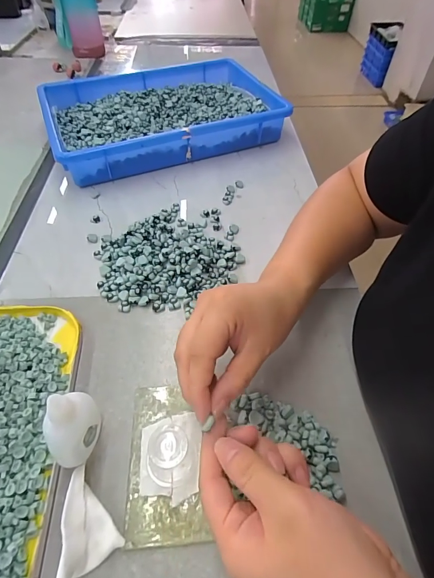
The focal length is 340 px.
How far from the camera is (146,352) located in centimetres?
33.9

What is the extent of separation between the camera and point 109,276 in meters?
0.39

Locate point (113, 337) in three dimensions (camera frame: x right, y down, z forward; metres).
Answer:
(-0.102, 0.045, 0.348)

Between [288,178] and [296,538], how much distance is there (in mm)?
449

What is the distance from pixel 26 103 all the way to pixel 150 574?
743mm

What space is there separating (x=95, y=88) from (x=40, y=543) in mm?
627

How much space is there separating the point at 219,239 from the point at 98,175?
208mm

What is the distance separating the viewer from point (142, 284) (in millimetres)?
372

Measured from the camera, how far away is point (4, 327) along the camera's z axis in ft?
1.12

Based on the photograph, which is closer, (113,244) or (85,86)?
(113,244)

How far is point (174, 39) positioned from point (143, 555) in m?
1.07

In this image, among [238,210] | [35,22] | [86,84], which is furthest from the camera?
[35,22]

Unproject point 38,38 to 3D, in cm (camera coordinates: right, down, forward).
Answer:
(-50.9, -71.7, 90.8)

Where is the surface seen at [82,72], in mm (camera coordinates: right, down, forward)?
(-306, -494, 732)

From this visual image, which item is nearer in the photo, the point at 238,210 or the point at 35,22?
the point at 238,210

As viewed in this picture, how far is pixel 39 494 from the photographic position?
0.876ft

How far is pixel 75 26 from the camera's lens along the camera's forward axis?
0.75 m

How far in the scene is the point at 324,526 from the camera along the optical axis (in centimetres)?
18.9

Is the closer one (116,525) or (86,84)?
(116,525)

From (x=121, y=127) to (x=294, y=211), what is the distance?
31.3cm

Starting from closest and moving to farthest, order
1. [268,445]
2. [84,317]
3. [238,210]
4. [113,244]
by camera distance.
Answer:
[268,445]
[84,317]
[113,244]
[238,210]

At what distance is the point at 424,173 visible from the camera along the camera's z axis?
0.25m

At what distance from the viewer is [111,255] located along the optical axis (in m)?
0.41
